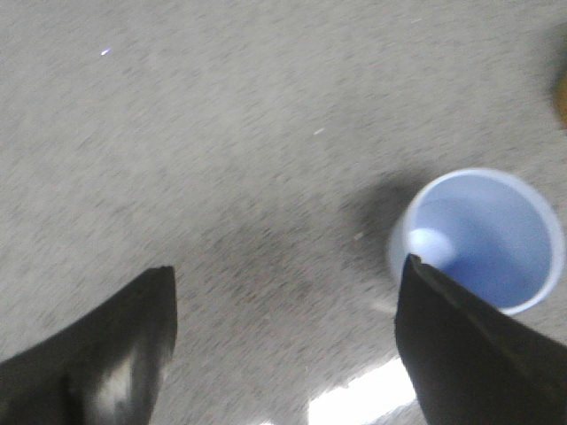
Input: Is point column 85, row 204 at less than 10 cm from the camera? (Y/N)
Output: N.
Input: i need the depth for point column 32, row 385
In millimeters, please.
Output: About 62 mm.
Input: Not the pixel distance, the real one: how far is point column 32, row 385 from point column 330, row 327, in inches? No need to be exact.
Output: About 11 in.
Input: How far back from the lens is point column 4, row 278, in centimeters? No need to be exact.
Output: About 33 cm.
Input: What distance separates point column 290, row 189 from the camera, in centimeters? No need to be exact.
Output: About 34 cm.
